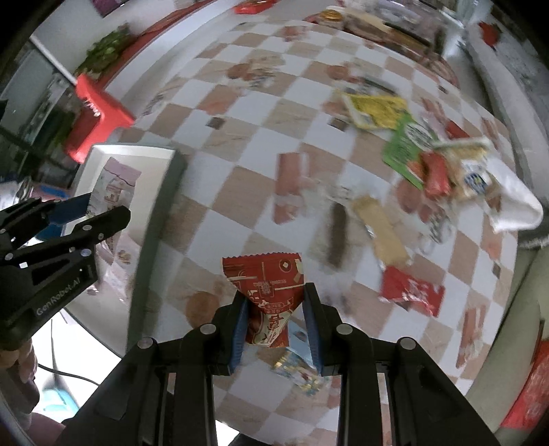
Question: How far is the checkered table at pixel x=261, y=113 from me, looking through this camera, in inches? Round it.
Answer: about 11 inches

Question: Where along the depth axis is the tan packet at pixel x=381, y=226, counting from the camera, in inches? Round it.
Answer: about 9 inches

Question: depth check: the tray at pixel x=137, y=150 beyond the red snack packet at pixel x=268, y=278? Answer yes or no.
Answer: yes

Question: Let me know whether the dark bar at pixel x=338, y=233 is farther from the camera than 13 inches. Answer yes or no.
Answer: no

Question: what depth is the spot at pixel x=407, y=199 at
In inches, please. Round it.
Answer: about 9 inches

